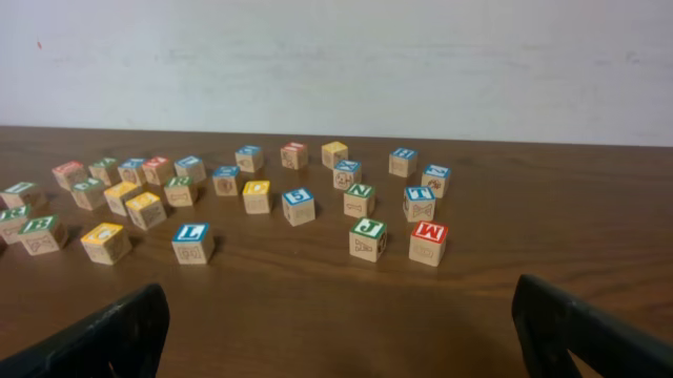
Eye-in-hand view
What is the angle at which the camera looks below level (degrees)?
Around 32 deg
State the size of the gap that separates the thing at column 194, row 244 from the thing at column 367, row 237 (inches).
Around 5.7 inches
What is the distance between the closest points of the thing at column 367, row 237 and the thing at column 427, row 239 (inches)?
Around 0.9 inches
